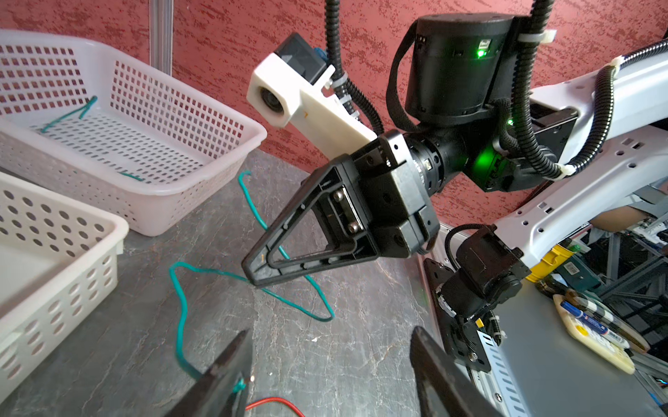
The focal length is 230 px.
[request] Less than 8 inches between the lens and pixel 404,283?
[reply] no
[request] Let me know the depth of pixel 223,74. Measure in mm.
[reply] 592 millimetres
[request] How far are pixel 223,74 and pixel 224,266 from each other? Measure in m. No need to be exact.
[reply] 0.50 metres
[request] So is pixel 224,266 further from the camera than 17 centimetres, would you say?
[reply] yes
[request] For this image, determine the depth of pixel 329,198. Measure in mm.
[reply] 150 millimetres
